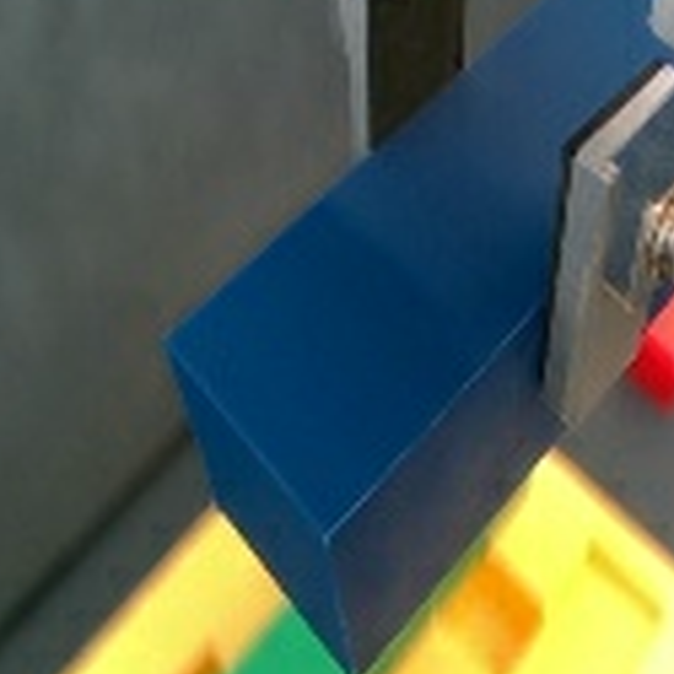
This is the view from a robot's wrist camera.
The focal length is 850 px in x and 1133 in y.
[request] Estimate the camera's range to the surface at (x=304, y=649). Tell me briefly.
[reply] 12.5 inches, roughly.
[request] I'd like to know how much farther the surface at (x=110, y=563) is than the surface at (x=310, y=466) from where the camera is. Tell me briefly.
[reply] Estimated 12.0 inches.
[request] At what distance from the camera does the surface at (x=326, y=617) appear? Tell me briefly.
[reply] Somewhere near 5.8 inches.
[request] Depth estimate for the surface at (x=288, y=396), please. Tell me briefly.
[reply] Approximately 5.5 inches.
